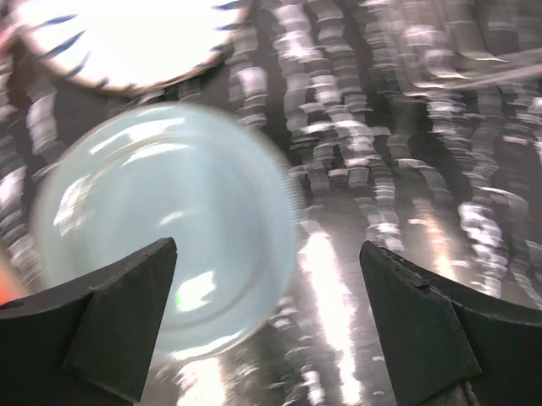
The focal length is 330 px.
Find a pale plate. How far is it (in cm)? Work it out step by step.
Position in the image: (175, 171)
Endpoints: (70, 149), (278, 300)
Size in the image = sqrt((278 - 70)^2 + (300 - 149)^2) = 257 px
True size: about 22.3 cm
Depth = focal length * true size / size in the image = 330 * 22.3 / 257 = 28.6 cm
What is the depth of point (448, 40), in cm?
33.8
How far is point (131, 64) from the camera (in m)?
0.30
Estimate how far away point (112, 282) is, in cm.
9.1
